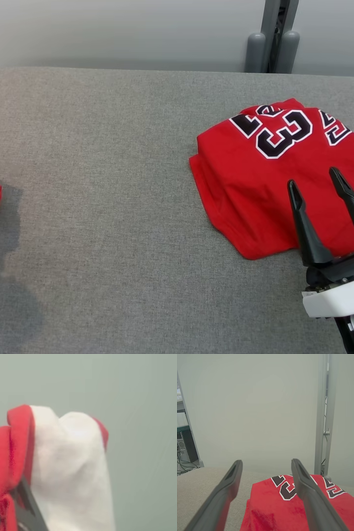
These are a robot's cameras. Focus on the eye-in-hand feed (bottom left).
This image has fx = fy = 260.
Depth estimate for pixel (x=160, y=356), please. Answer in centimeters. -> 61.5 cm
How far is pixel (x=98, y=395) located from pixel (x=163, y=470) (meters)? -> 0.227 m
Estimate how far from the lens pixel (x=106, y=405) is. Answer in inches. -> 25.3 in
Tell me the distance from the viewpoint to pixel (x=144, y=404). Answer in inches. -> 25.0 in
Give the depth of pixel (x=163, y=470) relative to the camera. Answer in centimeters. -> 65.7 cm
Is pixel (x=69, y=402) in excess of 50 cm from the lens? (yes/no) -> yes
